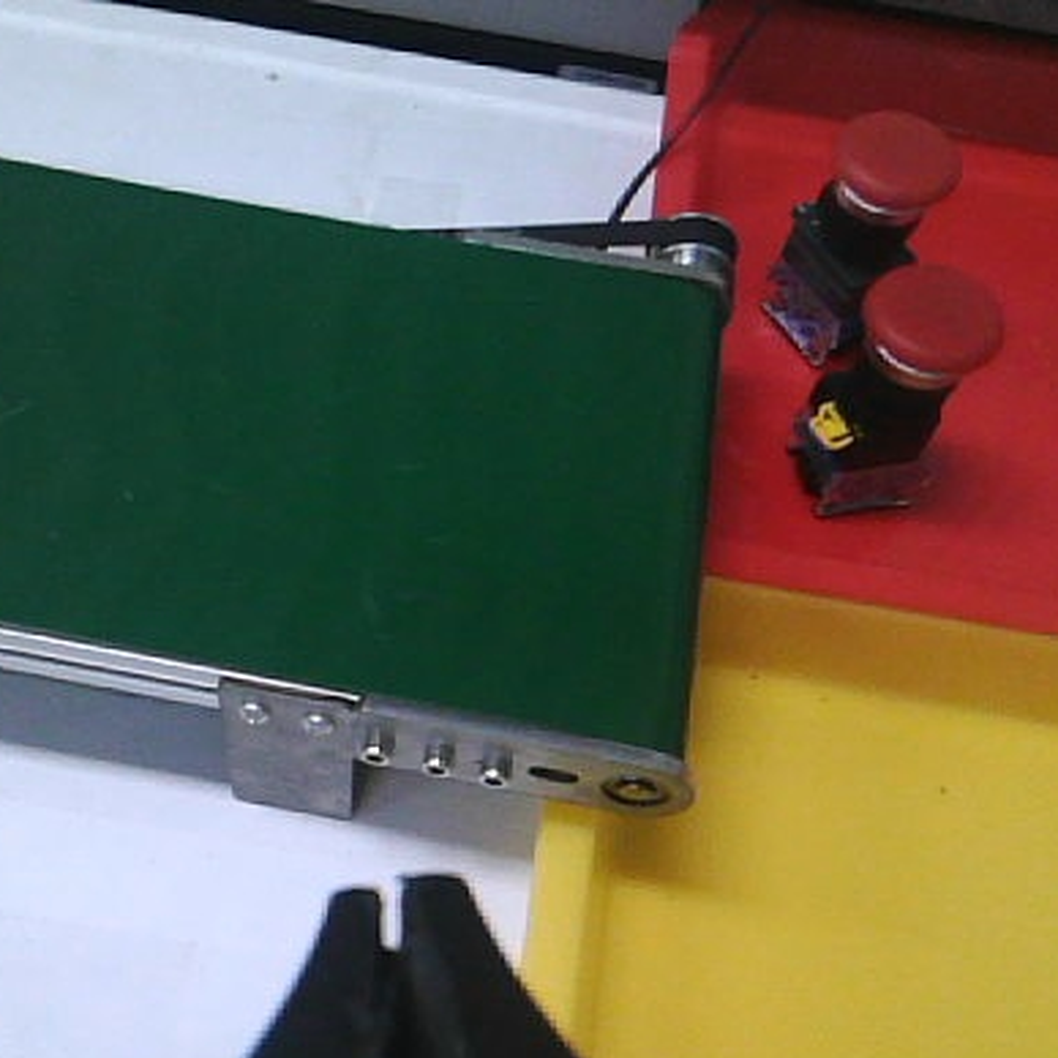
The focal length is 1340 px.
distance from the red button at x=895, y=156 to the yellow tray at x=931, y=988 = 241mm
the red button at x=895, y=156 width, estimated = 35mm
